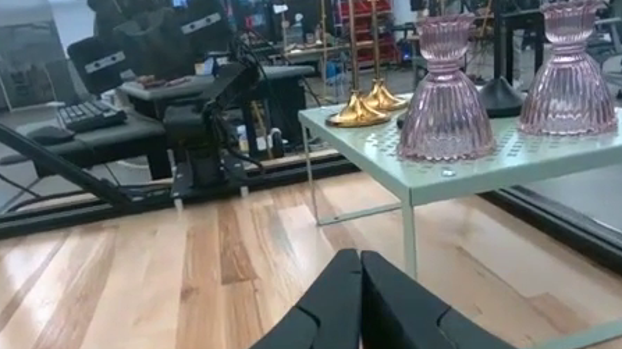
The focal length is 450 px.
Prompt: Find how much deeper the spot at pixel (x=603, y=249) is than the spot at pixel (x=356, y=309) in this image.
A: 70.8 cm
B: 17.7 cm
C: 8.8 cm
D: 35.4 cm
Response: D

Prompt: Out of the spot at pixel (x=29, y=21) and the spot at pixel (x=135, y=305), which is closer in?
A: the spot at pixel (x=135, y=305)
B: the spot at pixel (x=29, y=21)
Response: A

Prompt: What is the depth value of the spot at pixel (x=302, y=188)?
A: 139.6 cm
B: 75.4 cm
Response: B

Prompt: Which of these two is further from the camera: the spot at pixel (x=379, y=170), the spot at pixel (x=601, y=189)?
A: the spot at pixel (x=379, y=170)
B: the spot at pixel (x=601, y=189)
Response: B

